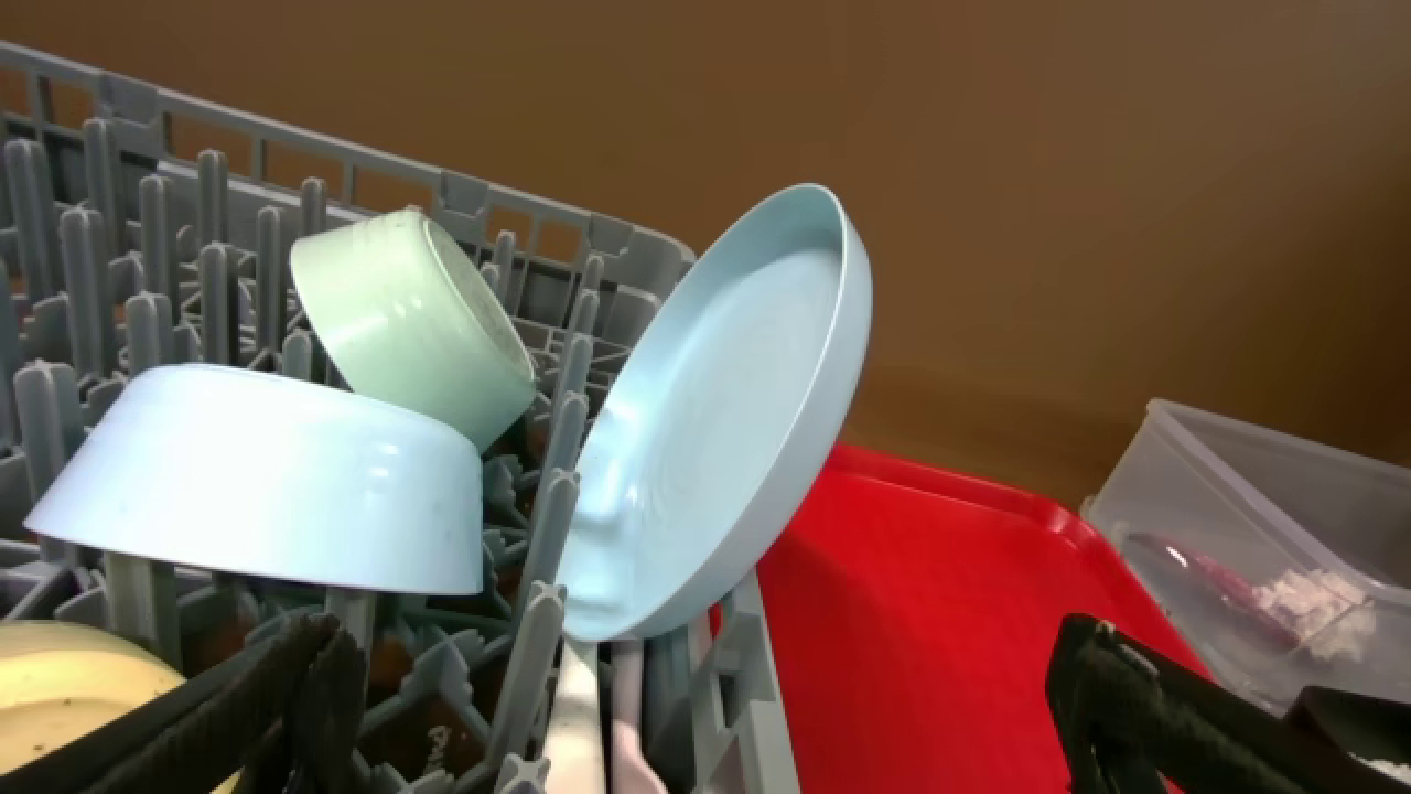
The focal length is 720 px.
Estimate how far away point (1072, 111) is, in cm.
57.1
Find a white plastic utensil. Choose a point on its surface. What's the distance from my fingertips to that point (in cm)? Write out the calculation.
Where the fingertips would meet: pixel (699, 652), depth ~ 9.5 cm
White plastic utensil: pixel (248, 473), depth ~ 16.8 cm
Ahead = object depth - fingertip depth = 16.8 - 9.5 = 7.3 cm
Right of the fingertips ~ -10.8 cm
Down from the fingertips ~ -1.6 cm
Total distance = sqrt(ahead**2 + right**2 + down**2) = sqrt(7.3**2 + (-10.8)**2 + (-1.6)**2) = 13.1 cm
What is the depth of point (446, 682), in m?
0.245
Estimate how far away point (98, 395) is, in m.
0.287
